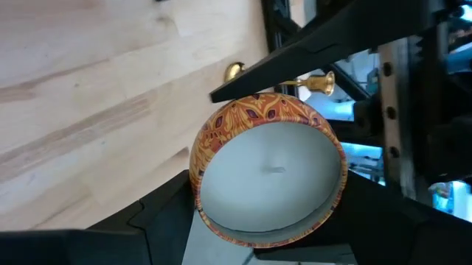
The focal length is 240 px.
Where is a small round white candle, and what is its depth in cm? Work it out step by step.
Position in the image: (271, 177)
Endpoints: (206, 213), (331, 142)
Apparent size = √((331 - 206)² + (213 - 142)²) = 144 px
Real size ≈ 5.5 cm
Distance = focal length · real size / apparent size = 240 · 5.5 / 144 = 9.2 cm
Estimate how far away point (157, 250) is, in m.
0.07
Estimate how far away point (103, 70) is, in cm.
24.5
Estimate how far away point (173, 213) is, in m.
0.08
